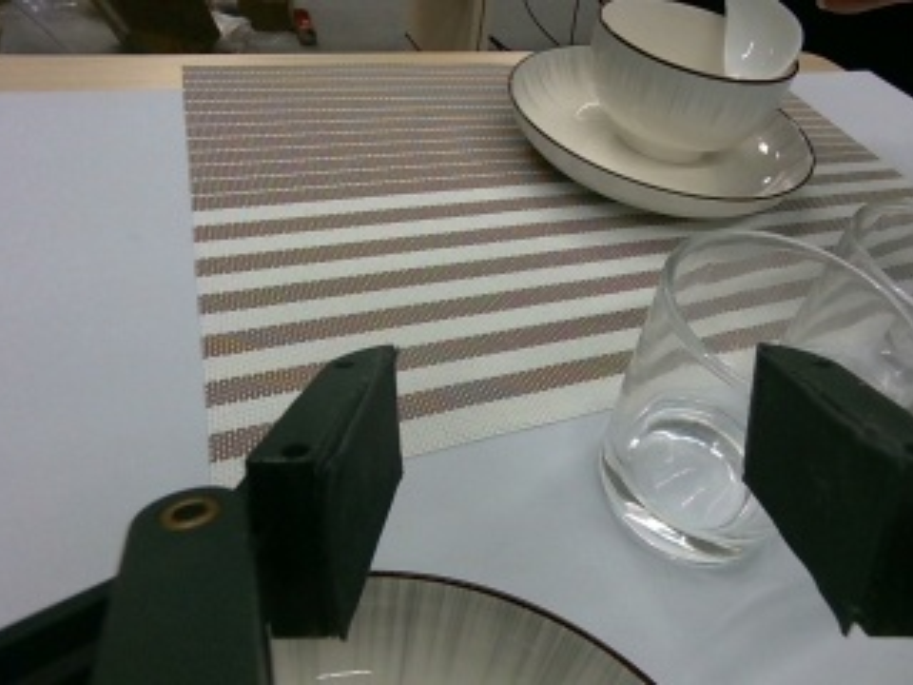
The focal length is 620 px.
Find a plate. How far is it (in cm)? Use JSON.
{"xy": [737, 181], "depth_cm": 36.7}
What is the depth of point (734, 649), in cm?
18.5
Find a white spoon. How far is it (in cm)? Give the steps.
Pixel: (763, 49)
Edges: (726, 39), (800, 39)
Apparent size = 800 - 726 = 74 px
True size ≈ 4.3 cm
Depth = focal length × true size / apparent size = 620 × 4.3 / 74 = 36.0 cm
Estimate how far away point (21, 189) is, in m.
0.266
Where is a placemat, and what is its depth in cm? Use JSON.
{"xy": [392, 229], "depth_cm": 29.2}
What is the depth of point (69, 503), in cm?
17.9
